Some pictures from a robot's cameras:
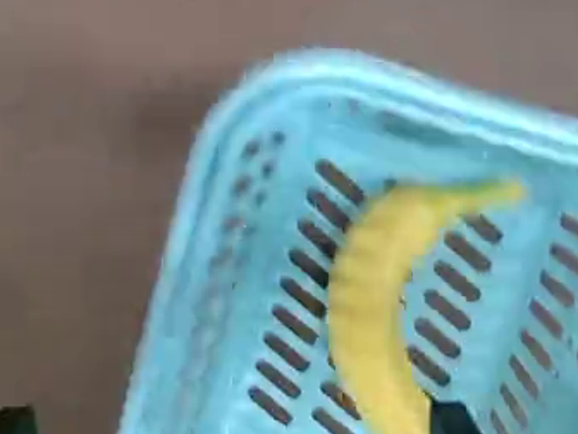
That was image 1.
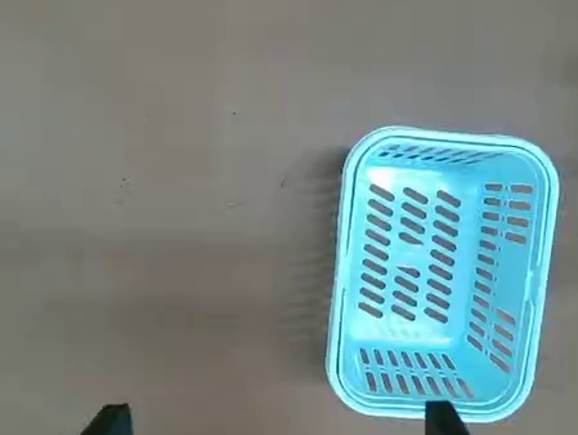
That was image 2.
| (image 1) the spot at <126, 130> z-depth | 0.39 m |
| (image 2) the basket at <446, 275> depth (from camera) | 0.60 m |
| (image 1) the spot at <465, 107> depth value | 0.22 m |
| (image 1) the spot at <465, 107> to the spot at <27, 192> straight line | 0.28 m |
